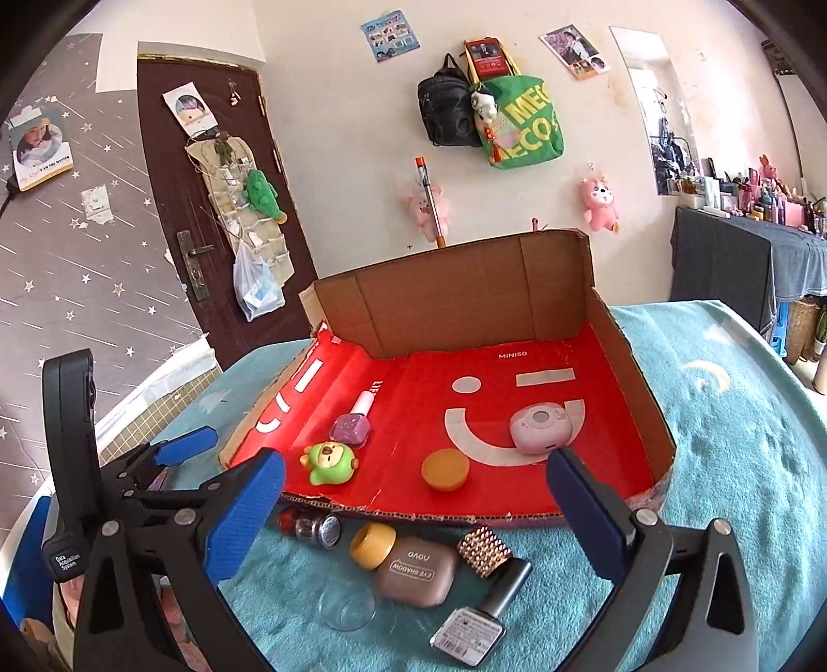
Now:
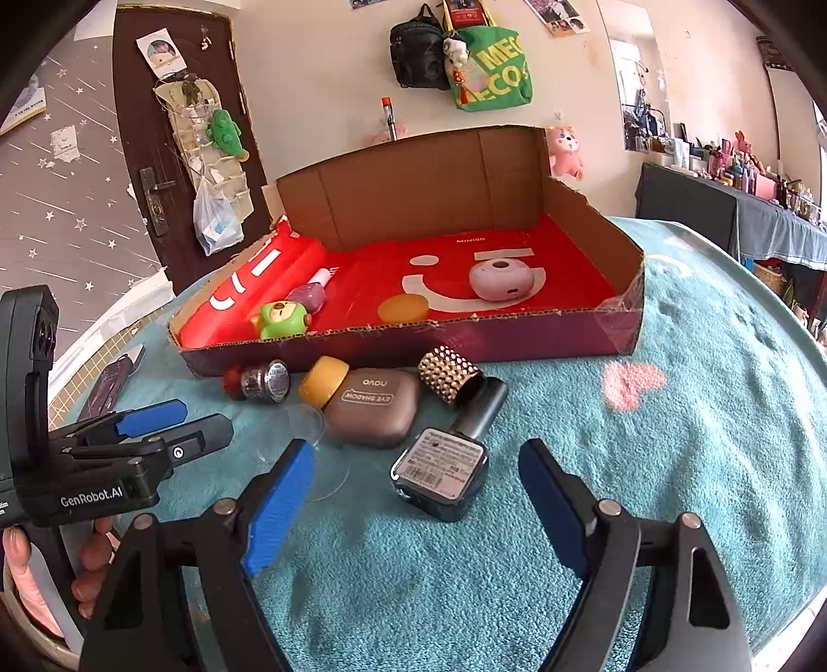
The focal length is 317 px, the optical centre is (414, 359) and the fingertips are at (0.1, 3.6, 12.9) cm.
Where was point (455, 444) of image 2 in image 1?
[480, 624]
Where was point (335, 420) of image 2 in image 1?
[384, 584]
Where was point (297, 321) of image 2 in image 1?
[345, 467]
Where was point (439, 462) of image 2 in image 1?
[466, 638]
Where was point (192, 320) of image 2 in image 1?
[240, 449]
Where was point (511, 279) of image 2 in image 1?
[549, 436]
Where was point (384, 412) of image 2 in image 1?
[425, 587]
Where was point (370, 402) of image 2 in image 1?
[414, 576]
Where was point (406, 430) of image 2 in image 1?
[443, 598]
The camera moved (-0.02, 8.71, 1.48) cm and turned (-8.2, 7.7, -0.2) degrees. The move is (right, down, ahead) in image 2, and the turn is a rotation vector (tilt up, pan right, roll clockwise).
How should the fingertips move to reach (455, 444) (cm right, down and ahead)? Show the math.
Match in image 1: (480, 624)
Lens distortion: too large to triangulate
Estimated depth ≈ 13.2 cm
Right of the camera ≈ 1.7 cm
Down from the camera ≈ 3.7 cm
Offset = (right, down, depth) - fingertips = (1.7, 3.7, 13.2) - (0.1, 3.6, 12.9) = (1.6, 0.1, 0.3) cm
Is that point where the fingertips would close? yes
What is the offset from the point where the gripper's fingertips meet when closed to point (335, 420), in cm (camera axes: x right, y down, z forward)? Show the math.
Match in image 1: (384, 584)
Lens distortion: too large to triangulate
Estimated depth ≈ 16.3 cm
Right of the camera ≈ -4.2 cm
Down from the camera ≈ 3.2 cm
Offset = (right, down, depth) - fingertips = (-4.2, 3.2, 16.3) - (0.1, 3.6, 12.9) = (-4.3, -0.4, 3.4) cm
Is that point where the fingertips would close? no
